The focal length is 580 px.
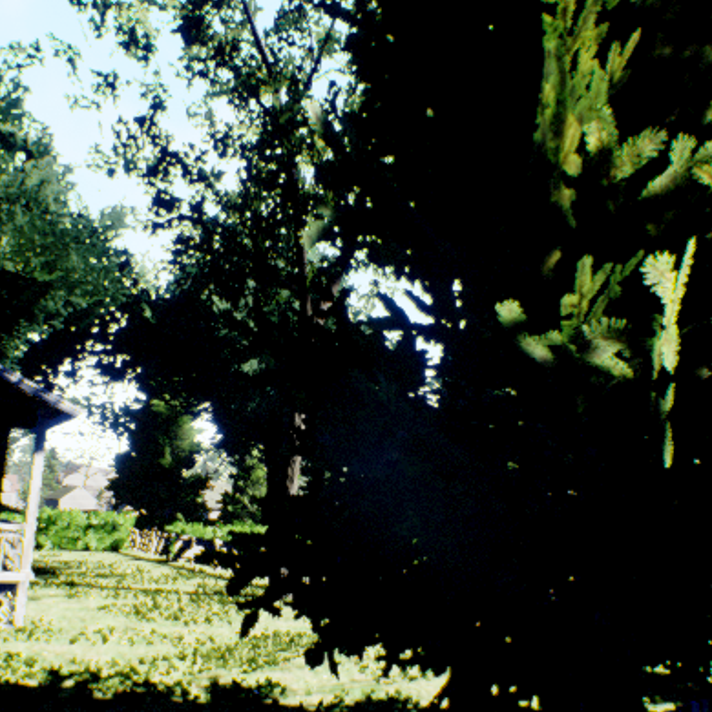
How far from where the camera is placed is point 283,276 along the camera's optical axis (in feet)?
67.6

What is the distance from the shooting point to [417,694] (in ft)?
26.8

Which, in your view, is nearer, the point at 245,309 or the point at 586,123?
the point at 586,123

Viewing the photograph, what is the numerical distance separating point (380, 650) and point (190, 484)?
58.8m

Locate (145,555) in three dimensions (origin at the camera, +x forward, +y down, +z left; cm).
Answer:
(3008, 1106, 1169)

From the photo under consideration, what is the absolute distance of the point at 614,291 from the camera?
10.8 feet

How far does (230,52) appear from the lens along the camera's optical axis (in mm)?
15613

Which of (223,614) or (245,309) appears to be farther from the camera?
(245,309)

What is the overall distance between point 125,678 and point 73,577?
13.2 m

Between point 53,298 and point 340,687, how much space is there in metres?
27.4

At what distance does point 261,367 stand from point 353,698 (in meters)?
33.0

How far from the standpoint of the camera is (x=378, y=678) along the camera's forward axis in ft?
28.4

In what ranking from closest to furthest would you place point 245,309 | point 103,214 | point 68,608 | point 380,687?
point 380,687 → point 68,608 → point 245,309 → point 103,214

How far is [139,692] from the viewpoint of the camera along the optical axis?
23.3ft

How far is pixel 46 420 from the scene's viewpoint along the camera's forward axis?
1176cm

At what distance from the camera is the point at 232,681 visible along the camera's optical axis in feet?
26.2

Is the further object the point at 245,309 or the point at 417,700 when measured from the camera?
the point at 245,309

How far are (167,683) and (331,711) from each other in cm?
240

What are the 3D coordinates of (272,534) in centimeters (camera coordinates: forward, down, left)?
(352, 113, 53)

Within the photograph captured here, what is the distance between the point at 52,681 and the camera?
726 cm

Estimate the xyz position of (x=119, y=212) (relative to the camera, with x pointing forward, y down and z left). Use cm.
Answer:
(5424, -1291, 2214)

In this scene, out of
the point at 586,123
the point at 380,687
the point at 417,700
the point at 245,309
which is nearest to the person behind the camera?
the point at 586,123

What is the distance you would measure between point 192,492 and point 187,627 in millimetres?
55832
